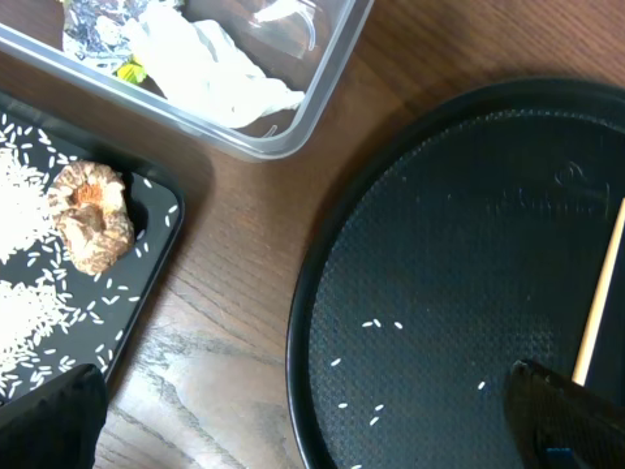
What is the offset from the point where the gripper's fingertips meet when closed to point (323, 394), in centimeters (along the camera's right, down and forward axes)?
(0.9, 7.0, 17.9)

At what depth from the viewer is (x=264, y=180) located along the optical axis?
27.3 cm

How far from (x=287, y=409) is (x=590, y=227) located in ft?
0.809

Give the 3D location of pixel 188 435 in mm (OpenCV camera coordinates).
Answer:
(-79, 128, 266)

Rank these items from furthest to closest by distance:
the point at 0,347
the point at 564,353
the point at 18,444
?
1. the point at 564,353
2. the point at 0,347
3. the point at 18,444

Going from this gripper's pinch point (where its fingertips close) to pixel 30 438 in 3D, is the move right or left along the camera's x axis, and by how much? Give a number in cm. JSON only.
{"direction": "left", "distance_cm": 4.5}

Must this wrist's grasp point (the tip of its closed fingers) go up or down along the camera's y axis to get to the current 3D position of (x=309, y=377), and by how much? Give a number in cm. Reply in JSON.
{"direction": "down", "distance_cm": 5.8}

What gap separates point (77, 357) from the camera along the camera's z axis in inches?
9.96

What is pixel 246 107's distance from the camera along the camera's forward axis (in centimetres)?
25.3

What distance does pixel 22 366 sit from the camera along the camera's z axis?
24.9 cm

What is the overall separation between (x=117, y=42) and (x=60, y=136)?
6.7 centimetres

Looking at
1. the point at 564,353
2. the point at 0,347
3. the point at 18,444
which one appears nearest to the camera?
the point at 18,444

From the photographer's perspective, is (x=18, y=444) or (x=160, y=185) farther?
(x=160, y=185)

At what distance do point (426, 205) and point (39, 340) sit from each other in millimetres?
257

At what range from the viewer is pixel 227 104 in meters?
0.250

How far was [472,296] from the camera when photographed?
288 mm

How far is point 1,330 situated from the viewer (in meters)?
0.248

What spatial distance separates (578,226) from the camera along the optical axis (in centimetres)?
29.9

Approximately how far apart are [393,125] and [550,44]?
0.432 feet

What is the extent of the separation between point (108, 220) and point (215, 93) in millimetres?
97

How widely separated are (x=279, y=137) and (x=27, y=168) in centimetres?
15.4

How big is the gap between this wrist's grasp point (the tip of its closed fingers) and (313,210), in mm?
189

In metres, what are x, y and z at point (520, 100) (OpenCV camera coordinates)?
(0.143, -0.092, 0.291)

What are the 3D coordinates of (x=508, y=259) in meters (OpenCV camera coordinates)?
(0.135, 0.017, 0.292)

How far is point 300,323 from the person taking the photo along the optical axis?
268 mm

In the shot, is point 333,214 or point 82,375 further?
point 333,214

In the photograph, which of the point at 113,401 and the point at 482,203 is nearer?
the point at 113,401
